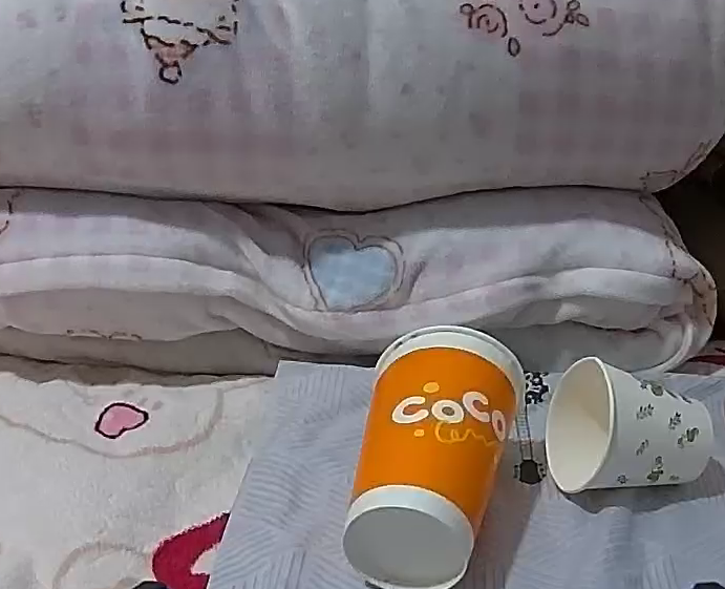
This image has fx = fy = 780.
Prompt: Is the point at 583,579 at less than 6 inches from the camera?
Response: no

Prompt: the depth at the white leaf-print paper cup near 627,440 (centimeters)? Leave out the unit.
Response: 38.8

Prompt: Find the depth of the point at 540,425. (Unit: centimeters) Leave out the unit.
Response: 48.9

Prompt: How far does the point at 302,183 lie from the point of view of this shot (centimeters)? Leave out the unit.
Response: 52.7

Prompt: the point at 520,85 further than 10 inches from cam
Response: yes

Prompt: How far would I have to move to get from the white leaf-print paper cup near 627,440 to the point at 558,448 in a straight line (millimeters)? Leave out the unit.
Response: 55

